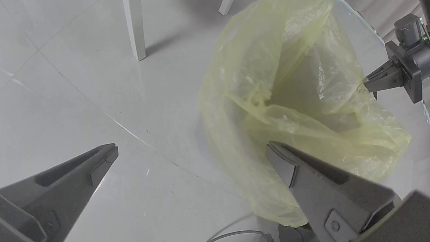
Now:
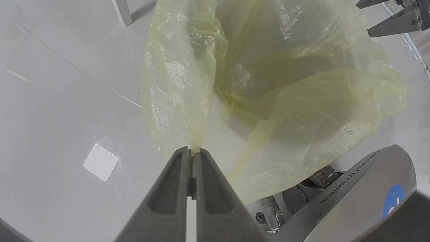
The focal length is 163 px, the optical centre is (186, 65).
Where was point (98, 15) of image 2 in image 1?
[111, 45]
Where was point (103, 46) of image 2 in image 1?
[115, 78]
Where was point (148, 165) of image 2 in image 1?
[152, 202]
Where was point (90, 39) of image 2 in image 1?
[102, 69]
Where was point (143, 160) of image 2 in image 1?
[147, 197]
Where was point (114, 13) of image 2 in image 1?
[128, 45]
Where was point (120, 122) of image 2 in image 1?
[126, 158]
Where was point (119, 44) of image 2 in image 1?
[131, 78]
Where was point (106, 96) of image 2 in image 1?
[114, 130]
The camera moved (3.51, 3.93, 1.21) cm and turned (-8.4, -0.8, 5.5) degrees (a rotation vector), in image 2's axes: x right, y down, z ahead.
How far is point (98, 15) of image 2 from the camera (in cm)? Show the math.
Match in image 1: (111, 45)
Lens distortion: too large to triangulate
Depth by eye ≈ 40.1 cm
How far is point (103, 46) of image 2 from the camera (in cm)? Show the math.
Match in image 1: (115, 78)
Lens distortion: too large to triangulate
Depth by eye ≈ 37.1 cm
